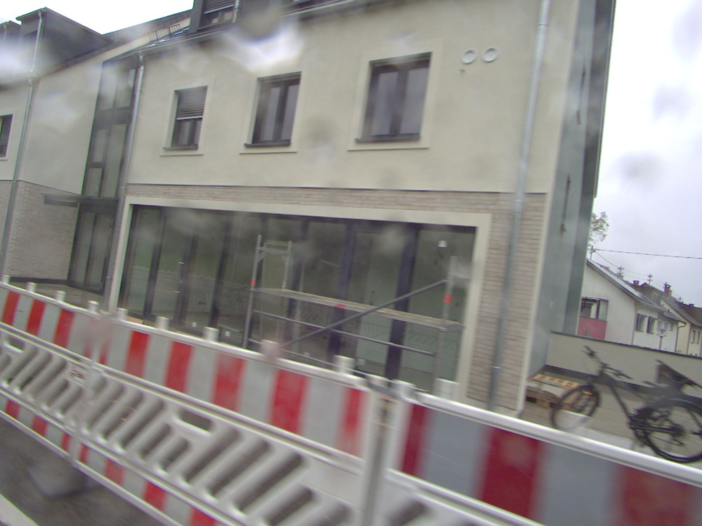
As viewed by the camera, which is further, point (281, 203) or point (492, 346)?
point (281, 203)

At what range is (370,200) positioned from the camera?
22.7 feet

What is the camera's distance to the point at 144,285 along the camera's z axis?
34.9 ft

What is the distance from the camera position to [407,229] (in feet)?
21.9

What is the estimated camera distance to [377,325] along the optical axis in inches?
343

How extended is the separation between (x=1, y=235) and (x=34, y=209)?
4.23ft

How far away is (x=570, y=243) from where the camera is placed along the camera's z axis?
544 inches

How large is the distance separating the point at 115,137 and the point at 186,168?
26.8 feet

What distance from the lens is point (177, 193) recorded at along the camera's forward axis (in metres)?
9.37

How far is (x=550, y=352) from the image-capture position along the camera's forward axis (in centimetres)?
1179

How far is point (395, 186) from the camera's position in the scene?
22.1 ft

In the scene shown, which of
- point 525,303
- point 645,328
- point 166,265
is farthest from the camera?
point 645,328

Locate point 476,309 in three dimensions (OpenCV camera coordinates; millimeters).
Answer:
(1704, 607, 5895)

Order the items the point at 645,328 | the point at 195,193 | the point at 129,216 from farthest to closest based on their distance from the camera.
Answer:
the point at 645,328
the point at 129,216
the point at 195,193

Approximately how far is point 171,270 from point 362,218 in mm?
6639

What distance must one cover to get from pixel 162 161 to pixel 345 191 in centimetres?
502

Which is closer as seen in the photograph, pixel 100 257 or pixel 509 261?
pixel 509 261

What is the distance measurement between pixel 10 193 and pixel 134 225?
20.7ft

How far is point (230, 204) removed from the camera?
846 centimetres

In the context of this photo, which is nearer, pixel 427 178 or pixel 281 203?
pixel 427 178

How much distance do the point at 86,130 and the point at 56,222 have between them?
3.13m

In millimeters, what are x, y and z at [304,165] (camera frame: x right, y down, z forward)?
(-823, -1663, 7704)

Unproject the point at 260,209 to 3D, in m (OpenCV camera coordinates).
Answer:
(-1.68, -0.96, 8.04)
